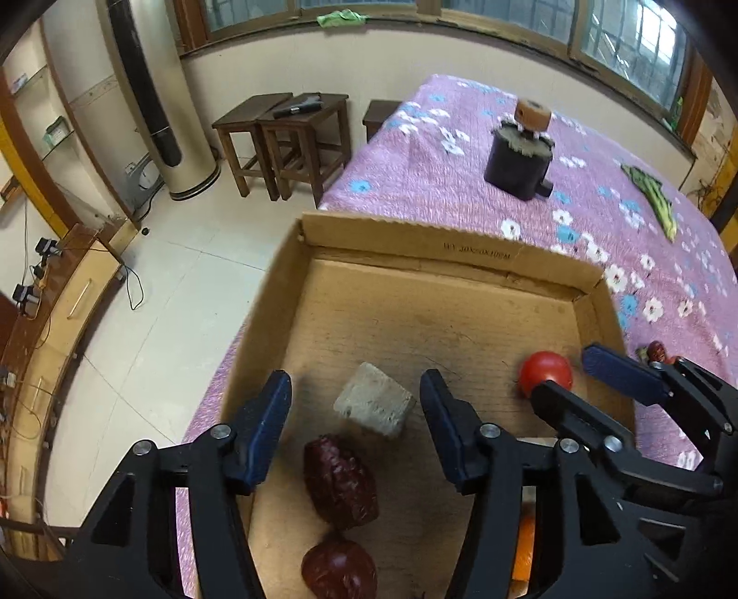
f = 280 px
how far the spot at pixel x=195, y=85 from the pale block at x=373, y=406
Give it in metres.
1.978 m
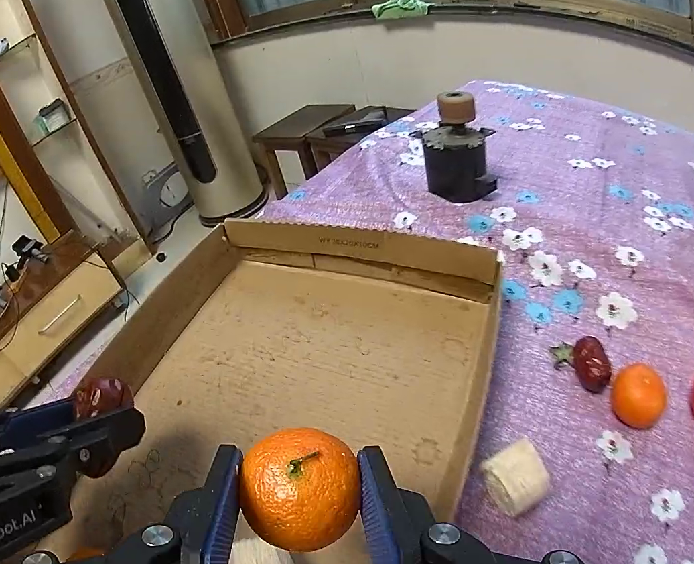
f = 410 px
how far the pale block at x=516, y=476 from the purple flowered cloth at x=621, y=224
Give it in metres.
0.266 m
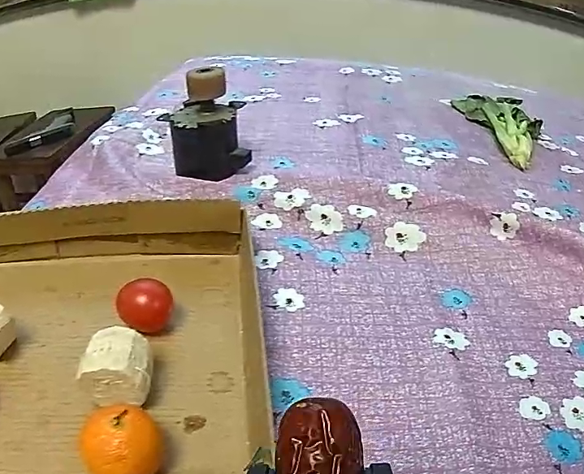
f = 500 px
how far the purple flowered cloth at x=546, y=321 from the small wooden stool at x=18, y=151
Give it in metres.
1.352 m
